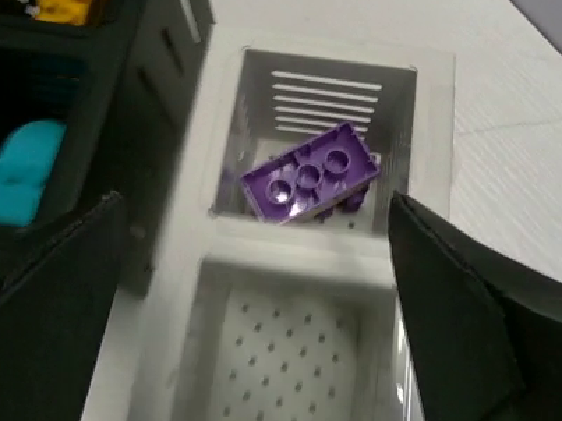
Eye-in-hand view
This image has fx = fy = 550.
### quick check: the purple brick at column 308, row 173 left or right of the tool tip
Right.

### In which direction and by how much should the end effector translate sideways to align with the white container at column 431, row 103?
6.8 cm right.

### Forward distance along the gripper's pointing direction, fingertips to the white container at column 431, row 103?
Approx. 7.5 cm.

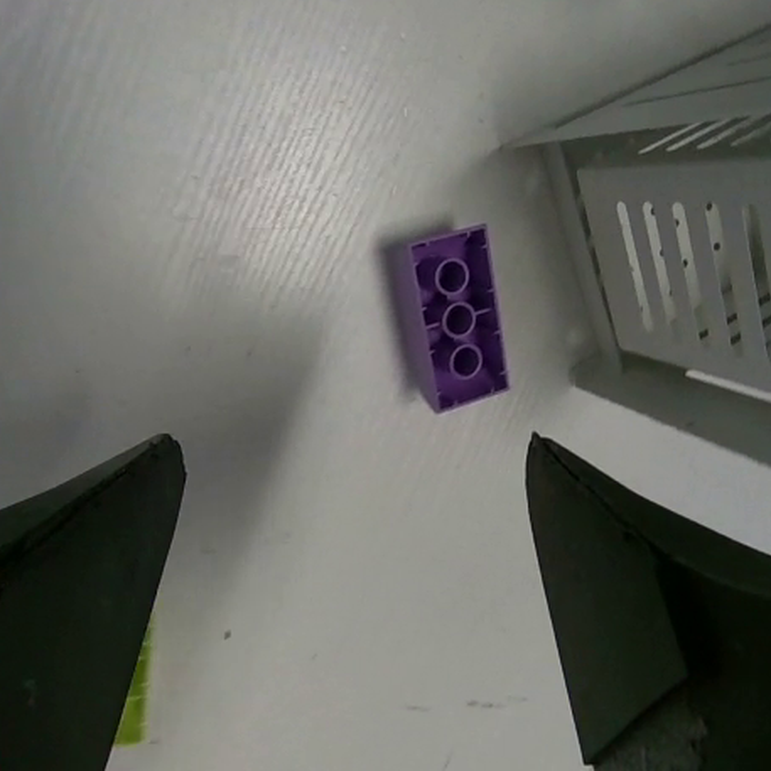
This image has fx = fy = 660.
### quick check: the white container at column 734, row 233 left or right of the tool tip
Right.

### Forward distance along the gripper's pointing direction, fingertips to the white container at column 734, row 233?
Approx. 6.6 cm.

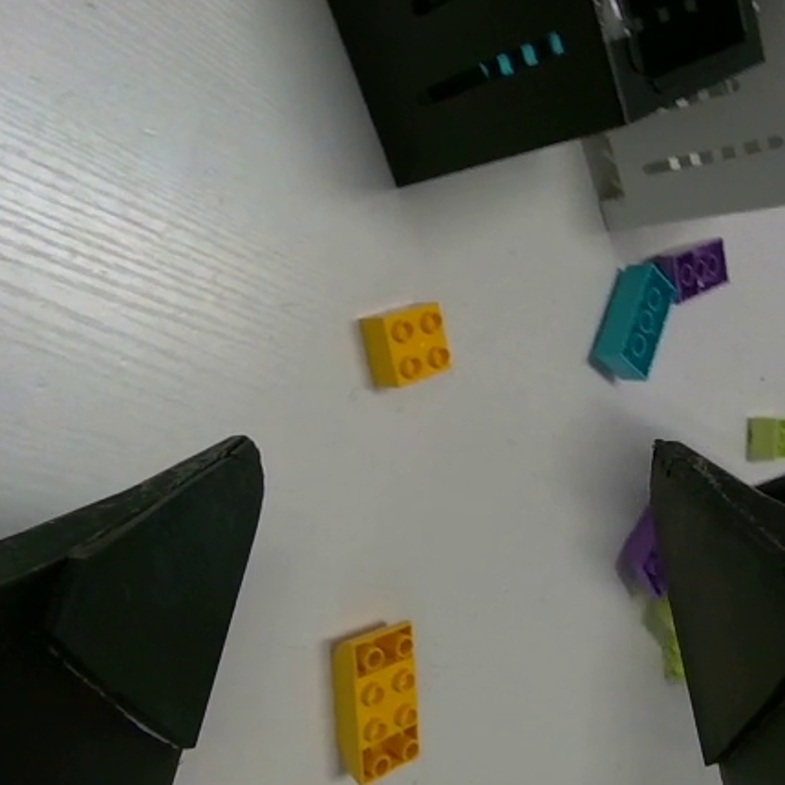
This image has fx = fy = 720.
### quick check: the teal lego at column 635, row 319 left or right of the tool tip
Right.

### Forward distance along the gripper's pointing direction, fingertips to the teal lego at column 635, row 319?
Approx. 21.3 cm.

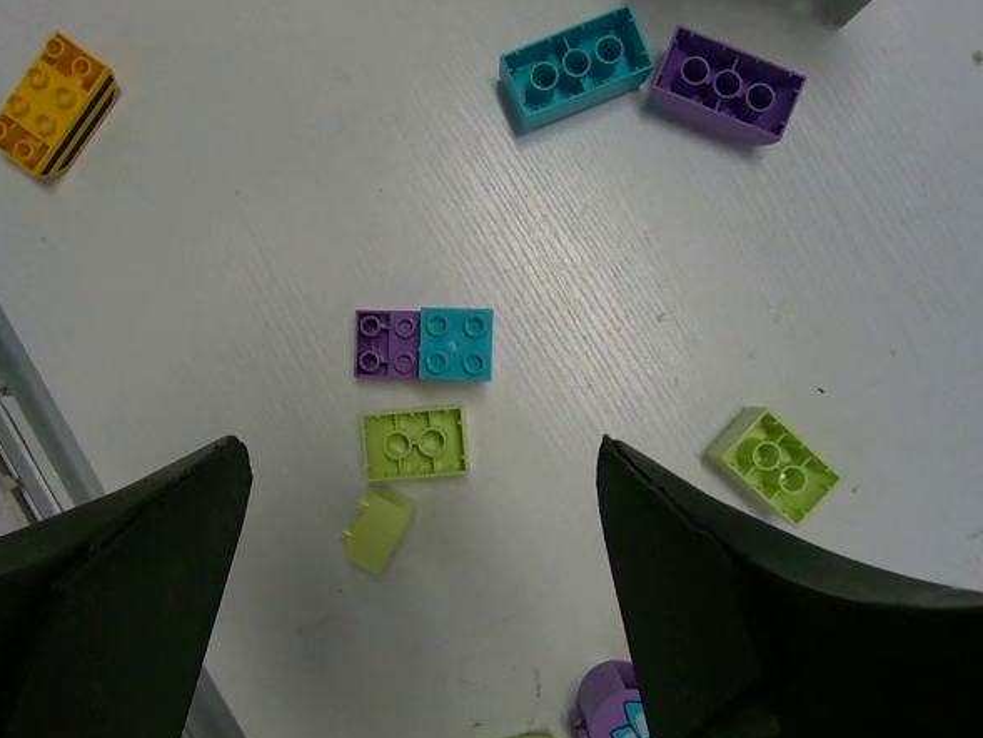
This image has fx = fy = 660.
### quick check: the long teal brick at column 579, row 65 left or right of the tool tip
Right.

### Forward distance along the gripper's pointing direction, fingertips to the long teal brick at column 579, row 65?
Approx. 23.0 cm.

